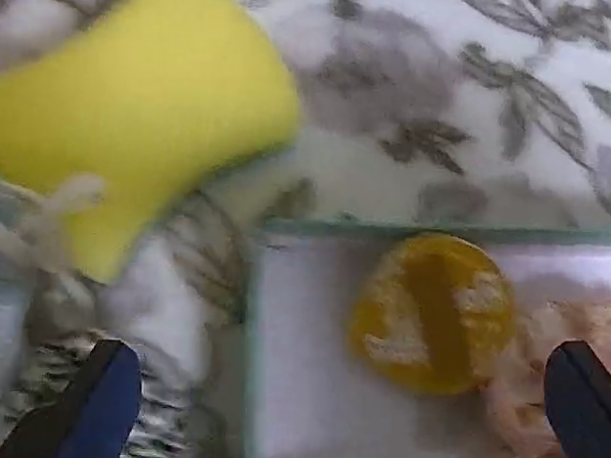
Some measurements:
When adding a border on one side to centre the round amber soap, which side is left without a border, left or right? Answer: Left.
If the image were flipped vertically, which would be further left, the round amber soap or the thick yellow sponge? Answer: The thick yellow sponge.
In photo terms, if a rope tied to the thick yellow sponge is pulled rightwards, does the thick yellow sponge move away from the centre or toward the centre? Answer: Toward the centre.
Plotting raw top-origin pixel (x, y) centers on a standard y-up chart, which point sits nearer the chart's top, the thick yellow sponge or the round amber soap? Answer: The round amber soap.
If y grows downward from the top of the photo, does the round amber soap have a bigger y than the thick yellow sponge? Answer: Yes.
